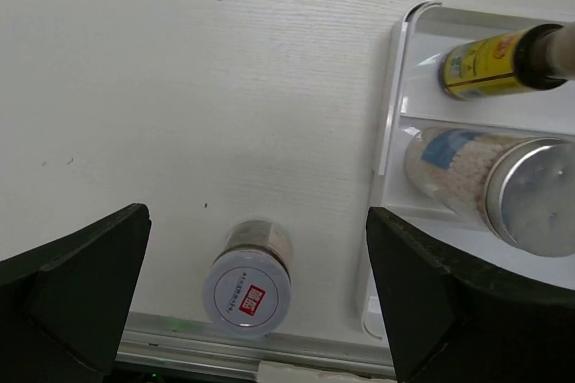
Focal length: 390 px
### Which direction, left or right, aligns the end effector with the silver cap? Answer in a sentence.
To reach the silver cap, the hand has to go right.

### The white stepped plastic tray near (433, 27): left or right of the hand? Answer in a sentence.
The white stepped plastic tray lies to the gripper's right.

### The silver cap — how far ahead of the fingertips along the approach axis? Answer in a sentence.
Looking down the gripper's axis, the fingertips are behind the silver cap by 3.2 centimeters.

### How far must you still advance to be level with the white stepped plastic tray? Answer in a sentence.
In the pointing direction, the distance still to close between the jaws and the white stepped plastic tray is 20.9 centimeters.

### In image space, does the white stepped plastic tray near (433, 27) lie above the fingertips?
Yes.

